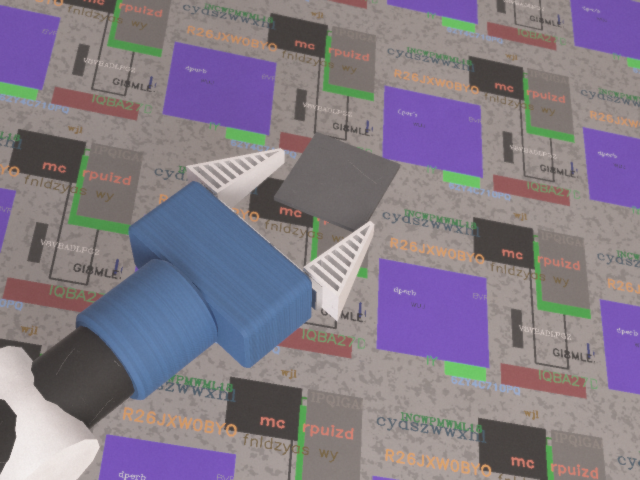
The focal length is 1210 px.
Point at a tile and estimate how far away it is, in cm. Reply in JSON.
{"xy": [337, 182], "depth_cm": 82.4}
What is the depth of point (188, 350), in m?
0.742
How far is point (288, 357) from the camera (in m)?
0.929
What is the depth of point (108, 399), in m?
0.720
